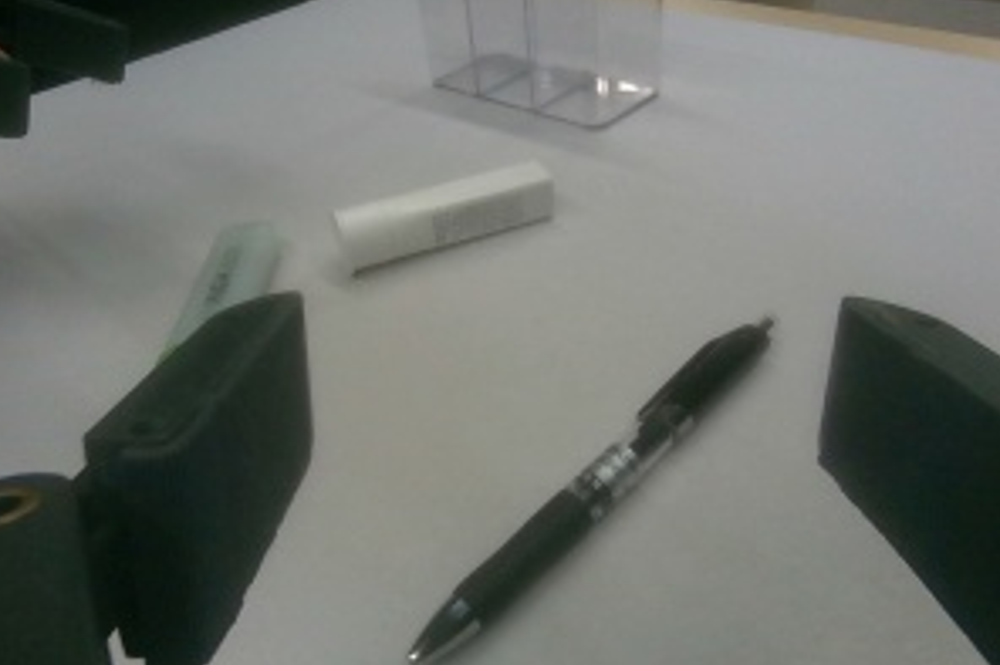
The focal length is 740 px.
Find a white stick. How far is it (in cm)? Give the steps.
Pixel: (444, 217)
Edge pixels: (339, 243), (551, 186)
Apparent size = sqrt((551 - 339)^2 + (243 - 186)^2) = 220 px
True size ≈ 8.8 cm
Distance = focal length * true size / apparent size = 740 * 8.8 / 220 = 29.6 cm
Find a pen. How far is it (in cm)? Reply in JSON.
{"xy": [596, 491], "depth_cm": 18.6}
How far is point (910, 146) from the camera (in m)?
0.329
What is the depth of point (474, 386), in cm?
23.4
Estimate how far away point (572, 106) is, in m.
0.376
